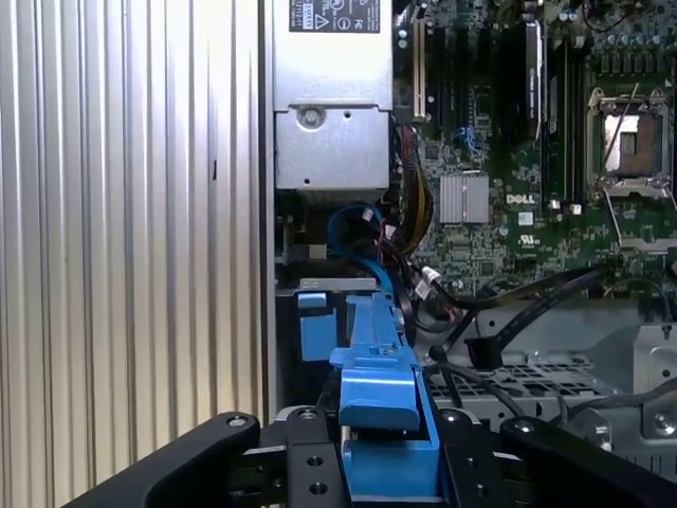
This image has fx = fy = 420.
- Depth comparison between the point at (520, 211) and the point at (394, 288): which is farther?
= point at (520, 211)
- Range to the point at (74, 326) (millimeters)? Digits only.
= 389
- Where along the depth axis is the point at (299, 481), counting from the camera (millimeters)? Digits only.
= 82
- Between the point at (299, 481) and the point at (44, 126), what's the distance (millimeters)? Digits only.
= 436
